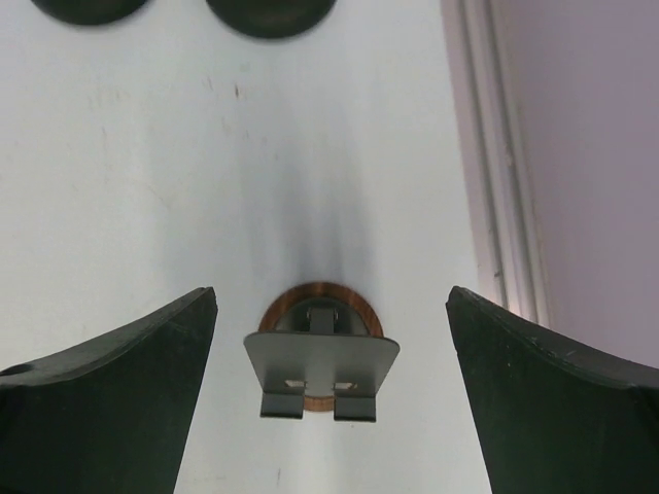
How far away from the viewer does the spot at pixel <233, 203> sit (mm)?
~309 mm

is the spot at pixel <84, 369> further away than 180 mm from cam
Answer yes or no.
no

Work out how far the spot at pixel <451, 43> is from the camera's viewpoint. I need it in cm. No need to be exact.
~35 cm

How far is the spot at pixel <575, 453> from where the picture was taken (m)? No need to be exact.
~0.07 m

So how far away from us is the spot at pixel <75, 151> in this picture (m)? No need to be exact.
~0.31 m

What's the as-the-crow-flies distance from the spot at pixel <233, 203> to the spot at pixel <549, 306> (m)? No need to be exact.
~0.27 m

